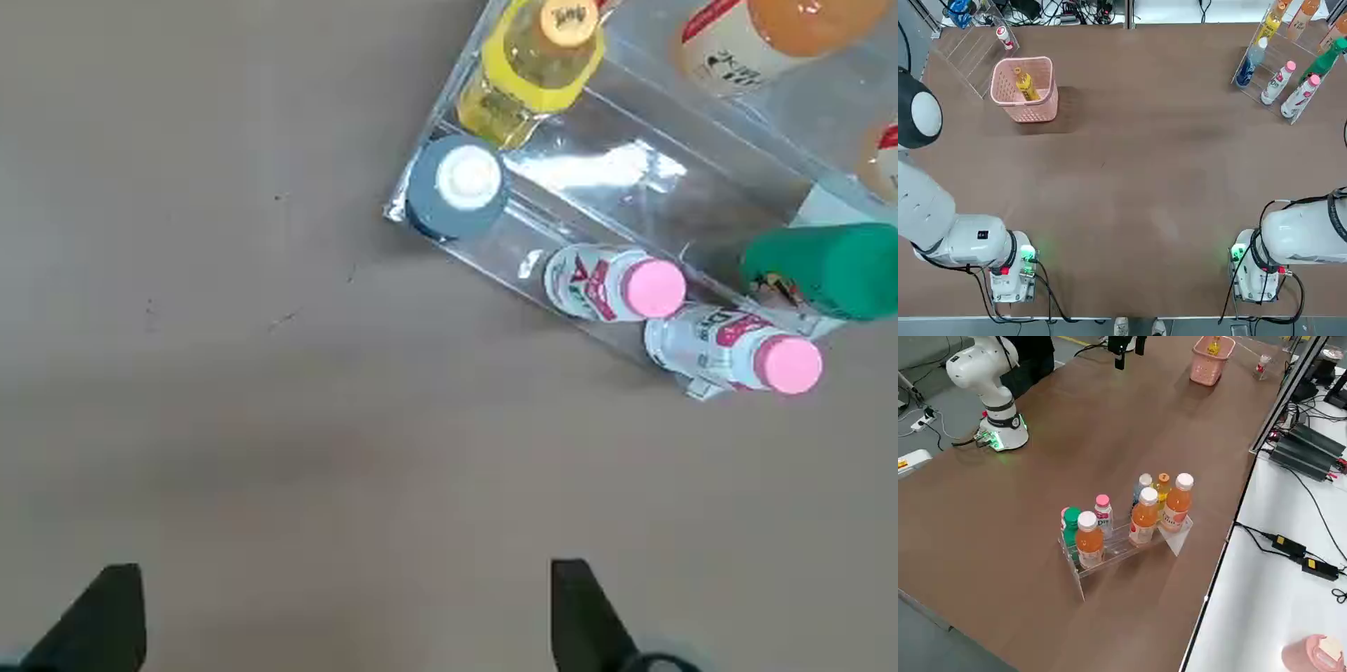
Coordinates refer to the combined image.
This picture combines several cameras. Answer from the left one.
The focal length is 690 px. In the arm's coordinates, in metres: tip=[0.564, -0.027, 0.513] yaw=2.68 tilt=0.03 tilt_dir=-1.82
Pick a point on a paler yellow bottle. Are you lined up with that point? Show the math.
Paler yellow bottle: pixel (536, 57)
Going straight down, the gripper lands at: (387, 338)
Gap right in the image ≈ 0.083 m
Gap up in the image ≈ 0.174 m
Image right, in the arm's axes = (cos(yaw), sin(yaw)) = (cos(2.68), sin(2.68)) = (-0.895, 0.445)
Image up, in the arm's axes = (-sin(yaw), cos(yaw)) = (-0.445, -0.895)
Move = gap right × image right + gap up × image up = 0.083 × (-0.895, 0.445) + 0.174 × (-0.445, -0.895) = (-0.152, -0.119) m
Target = tip + move = (0.564, -0.027) + (-0.152, -0.119) = (0.412, -0.146) m
Distance to move = √((-0.152)² + (-0.119)²) = 0.193 m
Lined up (within 0.02 m)? 0.193 ≥ 0.02, so no
